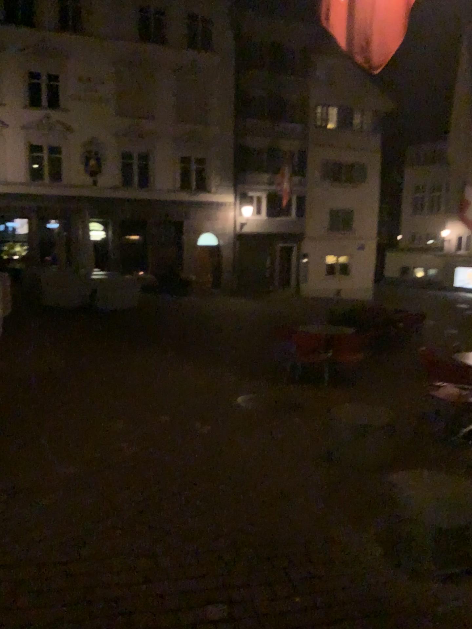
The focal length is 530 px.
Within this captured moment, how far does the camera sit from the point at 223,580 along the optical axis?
8.42 ft

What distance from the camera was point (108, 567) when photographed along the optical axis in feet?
8.52

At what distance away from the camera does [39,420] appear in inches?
182

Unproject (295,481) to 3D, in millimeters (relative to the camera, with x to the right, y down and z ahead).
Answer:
(429, 1246, 3777)

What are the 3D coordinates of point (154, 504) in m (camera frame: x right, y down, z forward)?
(-0.50, 1.22, 3.28)

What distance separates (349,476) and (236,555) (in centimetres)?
137

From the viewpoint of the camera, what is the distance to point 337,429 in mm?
4934

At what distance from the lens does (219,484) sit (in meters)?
3.64

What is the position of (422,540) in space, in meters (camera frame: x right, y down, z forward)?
(0.96, 1.19, 2.70)

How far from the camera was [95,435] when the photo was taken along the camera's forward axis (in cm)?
441

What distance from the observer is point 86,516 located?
3057 millimetres

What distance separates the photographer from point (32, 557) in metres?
2.63

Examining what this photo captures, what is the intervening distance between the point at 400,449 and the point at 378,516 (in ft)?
3.83

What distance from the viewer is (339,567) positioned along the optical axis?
2.73 m
